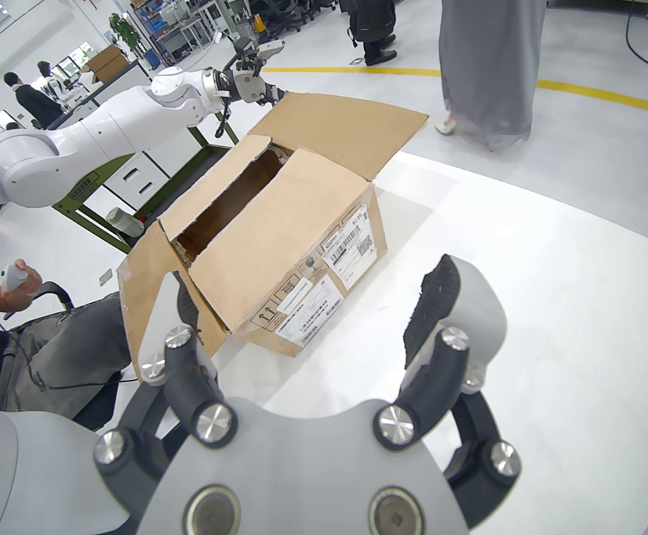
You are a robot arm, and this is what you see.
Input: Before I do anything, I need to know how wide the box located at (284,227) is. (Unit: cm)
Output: About 34.6 cm
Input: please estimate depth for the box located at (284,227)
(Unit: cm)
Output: About 28.8 cm
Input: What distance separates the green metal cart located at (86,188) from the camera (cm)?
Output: About 71.1 cm
